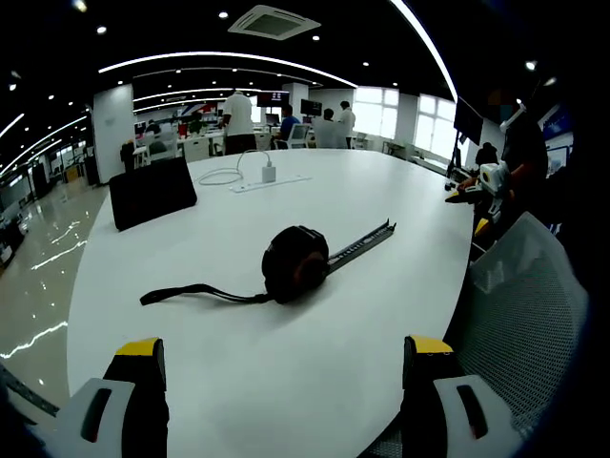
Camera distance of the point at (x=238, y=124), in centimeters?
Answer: Its depth is about 272.5 cm.
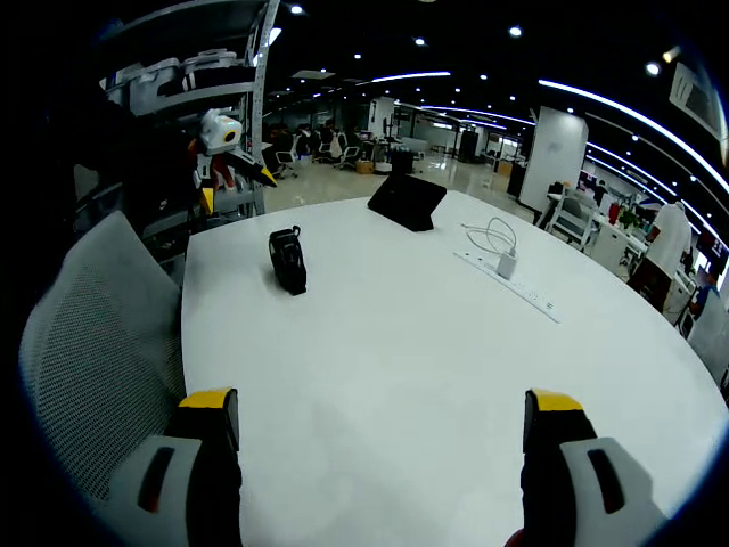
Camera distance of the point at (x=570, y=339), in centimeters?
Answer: Its depth is about 33.7 cm.
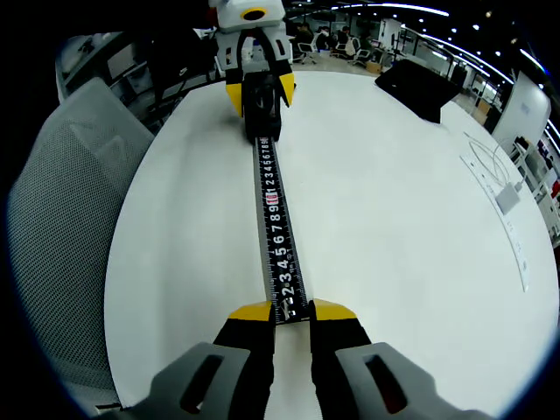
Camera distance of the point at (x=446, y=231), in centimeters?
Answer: Its depth is about 15.1 cm.
